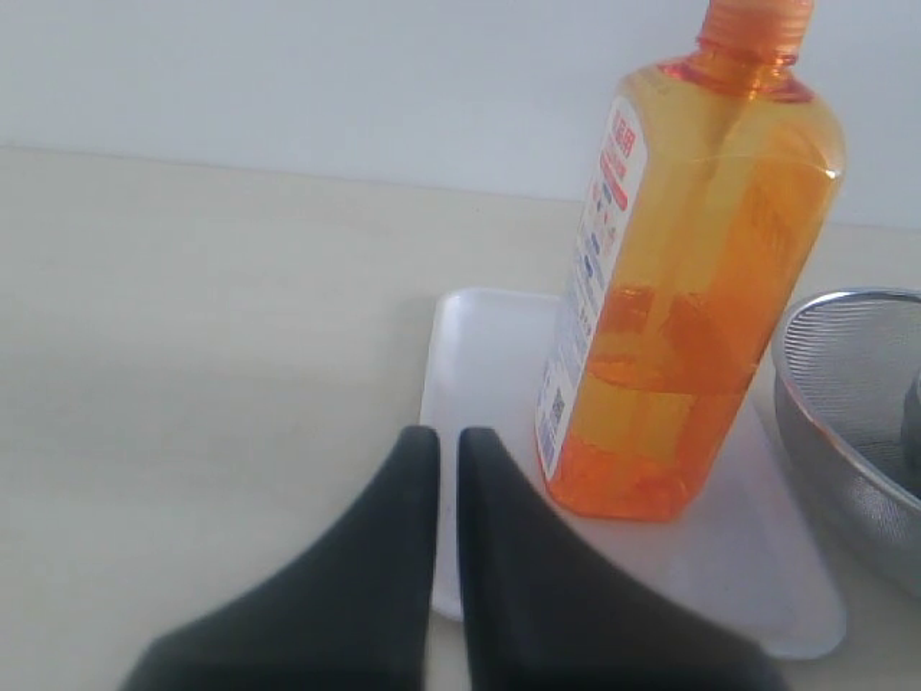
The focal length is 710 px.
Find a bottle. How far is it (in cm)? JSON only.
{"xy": [714, 186], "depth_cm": 23.5}
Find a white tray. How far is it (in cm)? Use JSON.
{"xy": [740, 560], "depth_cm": 33.1}
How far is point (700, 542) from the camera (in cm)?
33.7
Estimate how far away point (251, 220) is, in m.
0.553
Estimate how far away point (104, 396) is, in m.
0.375
